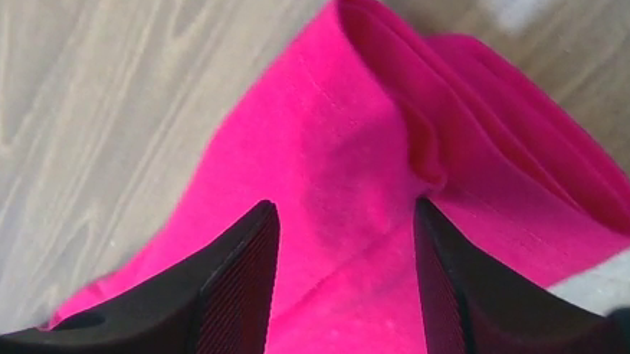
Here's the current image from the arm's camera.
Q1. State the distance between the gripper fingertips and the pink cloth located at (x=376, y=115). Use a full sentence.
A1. The straight-line distance between the gripper tips and the pink cloth located at (x=376, y=115) is 3 centimeters.

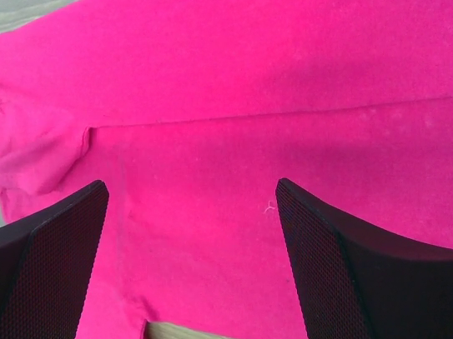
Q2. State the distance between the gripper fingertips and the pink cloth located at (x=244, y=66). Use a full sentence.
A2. The straight-line distance between the gripper tips and the pink cloth located at (x=244, y=66) is 13 centimeters.

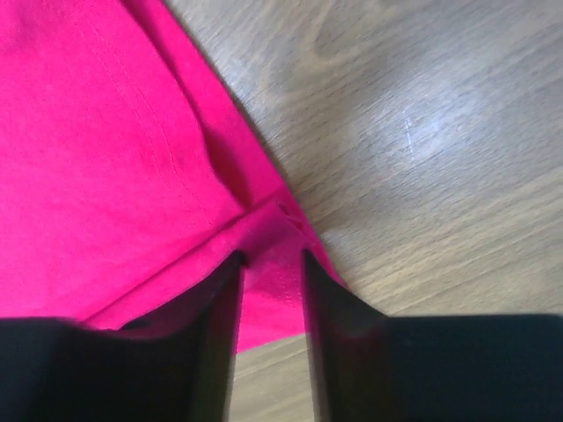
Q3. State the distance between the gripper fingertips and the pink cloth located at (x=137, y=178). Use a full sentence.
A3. The straight-line distance between the gripper tips and the pink cloth located at (x=137, y=178) is 7 centimeters.

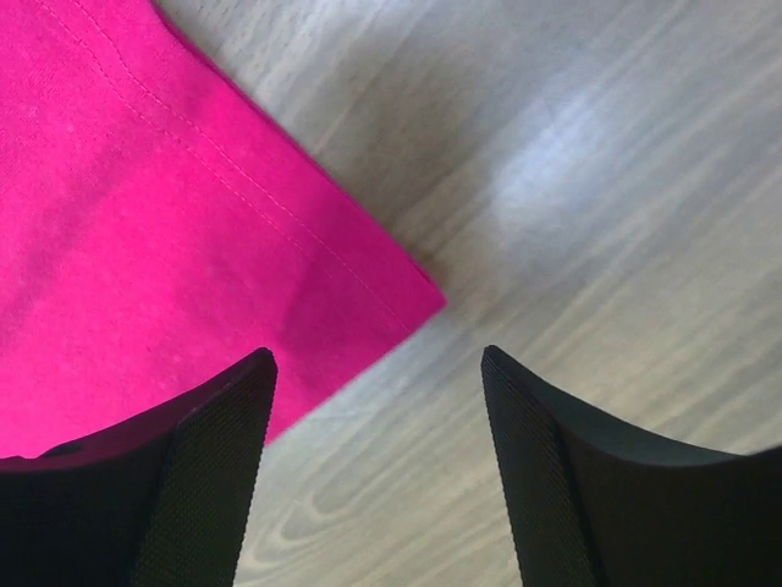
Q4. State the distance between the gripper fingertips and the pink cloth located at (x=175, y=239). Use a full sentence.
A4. The straight-line distance between the gripper tips and the pink cloth located at (x=175, y=239) is 7 centimeters.

